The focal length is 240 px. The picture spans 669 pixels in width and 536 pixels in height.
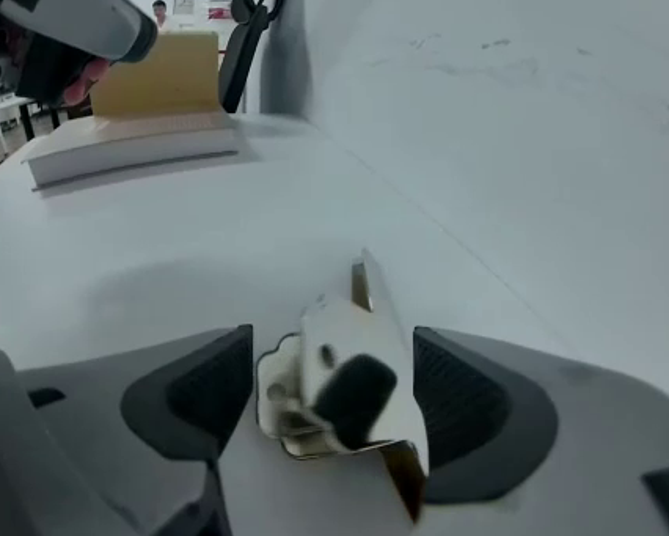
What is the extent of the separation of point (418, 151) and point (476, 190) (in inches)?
3.24

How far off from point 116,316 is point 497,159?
0.970 feet

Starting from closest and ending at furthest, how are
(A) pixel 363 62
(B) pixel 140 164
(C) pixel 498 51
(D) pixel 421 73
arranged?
1. (C) pixel 498 51
2. (D) pixel 421 73
3. (B) pixel 140 164
4. (A) pixel 363 62

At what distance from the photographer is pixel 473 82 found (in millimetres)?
150

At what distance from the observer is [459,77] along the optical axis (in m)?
0.158

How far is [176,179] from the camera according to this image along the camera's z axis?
0.217 metres

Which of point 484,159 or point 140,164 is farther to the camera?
point 140,164

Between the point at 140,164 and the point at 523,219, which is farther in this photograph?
the point at 140,164

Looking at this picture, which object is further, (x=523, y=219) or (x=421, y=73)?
(x=421, y=73)

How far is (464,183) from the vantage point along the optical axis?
19.6 centimetres

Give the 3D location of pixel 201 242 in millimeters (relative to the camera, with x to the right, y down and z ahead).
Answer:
(-103, -17, 168)

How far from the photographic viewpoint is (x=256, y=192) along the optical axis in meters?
0.227

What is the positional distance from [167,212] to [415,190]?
0.849 feet

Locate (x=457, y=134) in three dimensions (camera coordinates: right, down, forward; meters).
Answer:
(0.117, -0.119, 0.184)

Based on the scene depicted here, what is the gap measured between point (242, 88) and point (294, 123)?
173mm

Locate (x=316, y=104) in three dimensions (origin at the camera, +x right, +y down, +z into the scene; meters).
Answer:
(-0.035, -0.326, 0.401)

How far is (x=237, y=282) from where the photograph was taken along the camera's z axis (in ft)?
0.501

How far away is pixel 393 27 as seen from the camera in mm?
191

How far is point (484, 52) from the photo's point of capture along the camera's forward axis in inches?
5.06

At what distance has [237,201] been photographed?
0.211m

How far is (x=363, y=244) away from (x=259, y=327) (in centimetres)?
10.9

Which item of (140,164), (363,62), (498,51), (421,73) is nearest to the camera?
(498,51)

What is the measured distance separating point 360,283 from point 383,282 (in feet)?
0.070
